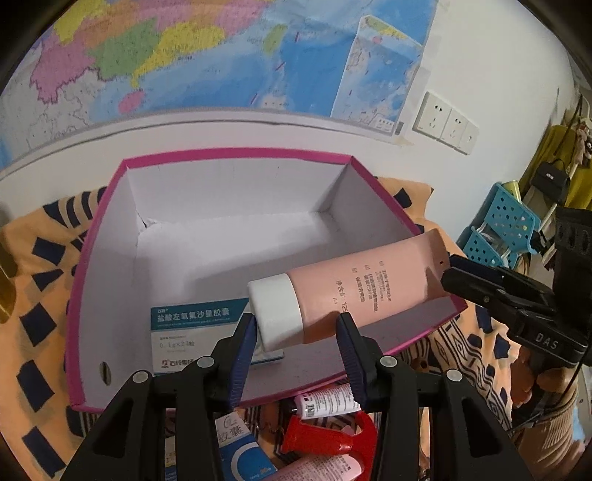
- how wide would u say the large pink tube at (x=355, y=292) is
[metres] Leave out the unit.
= 0.045
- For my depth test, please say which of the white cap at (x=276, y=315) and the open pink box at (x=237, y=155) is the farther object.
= open pink box
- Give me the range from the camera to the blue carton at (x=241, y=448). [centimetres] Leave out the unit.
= 12.2
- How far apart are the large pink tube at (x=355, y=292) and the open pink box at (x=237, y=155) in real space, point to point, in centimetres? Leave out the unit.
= 20.1
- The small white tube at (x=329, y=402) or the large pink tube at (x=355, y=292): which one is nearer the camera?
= large pink tube
